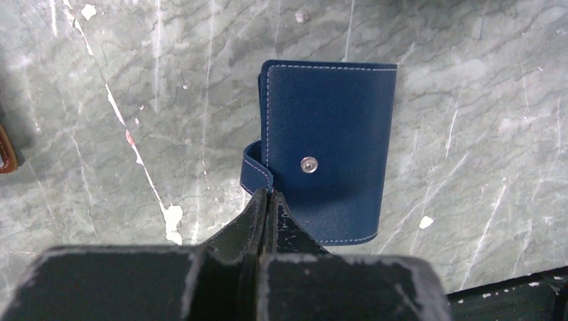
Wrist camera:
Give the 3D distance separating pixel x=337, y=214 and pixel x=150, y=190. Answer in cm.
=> 12.0
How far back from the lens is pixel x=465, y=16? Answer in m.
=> 0.160
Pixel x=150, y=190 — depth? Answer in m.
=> 0.187
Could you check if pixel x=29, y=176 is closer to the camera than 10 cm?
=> no
